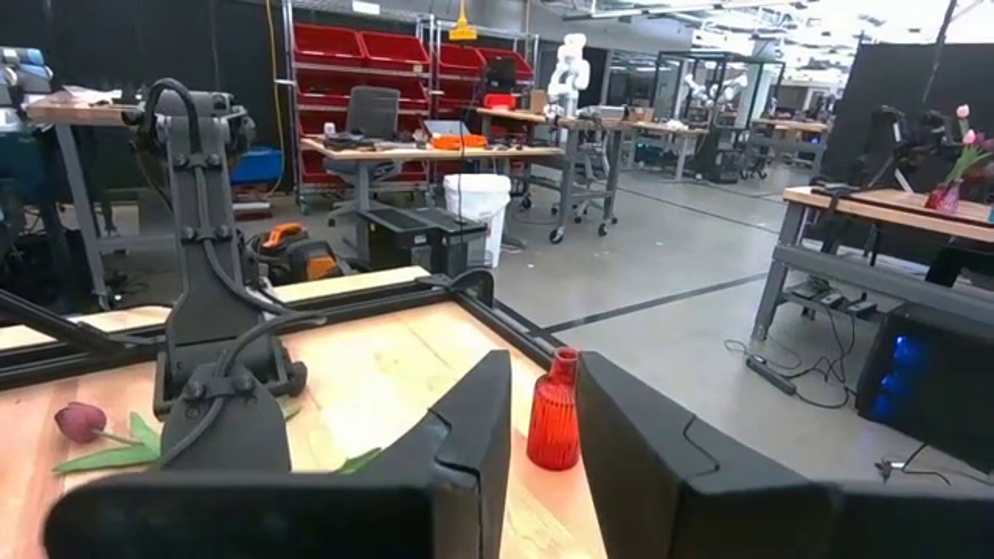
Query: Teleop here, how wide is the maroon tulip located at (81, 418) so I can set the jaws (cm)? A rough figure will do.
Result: About 4 cm
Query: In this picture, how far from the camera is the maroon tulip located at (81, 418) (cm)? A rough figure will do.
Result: About 51 cm
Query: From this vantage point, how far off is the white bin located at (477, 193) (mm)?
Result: About 3134 mm
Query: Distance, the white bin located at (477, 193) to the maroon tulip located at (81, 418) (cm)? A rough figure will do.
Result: About 273 cm
